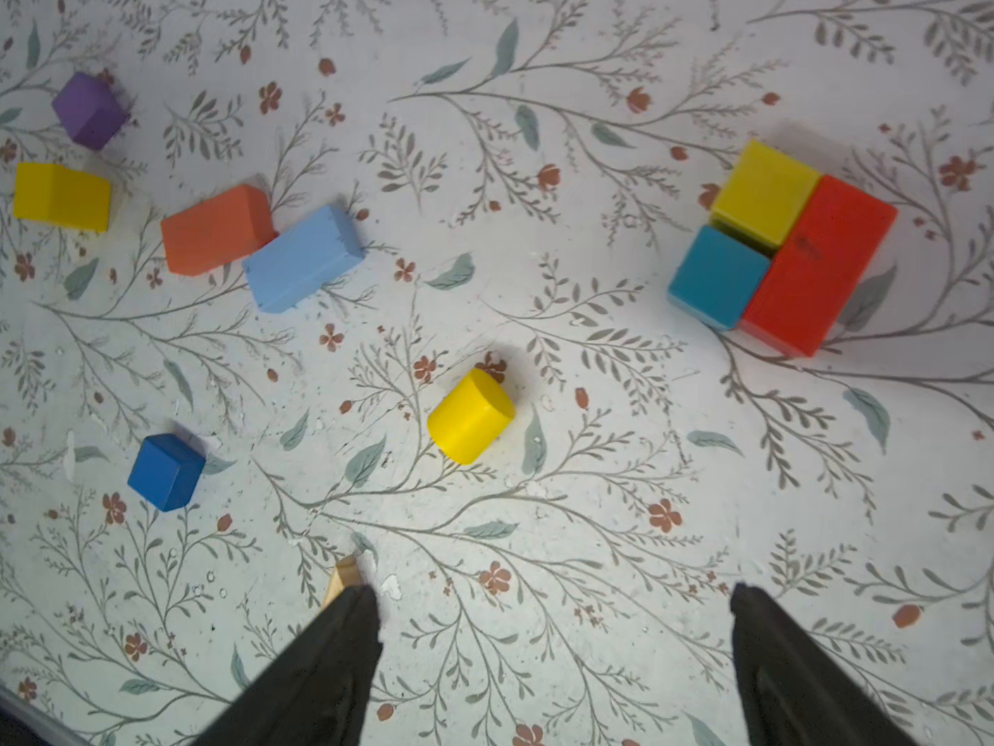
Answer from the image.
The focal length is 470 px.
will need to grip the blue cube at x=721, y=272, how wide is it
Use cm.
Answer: Somewhere near 2.9 cm.
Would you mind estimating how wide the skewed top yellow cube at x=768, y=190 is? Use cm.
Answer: 3.0 cm wide.
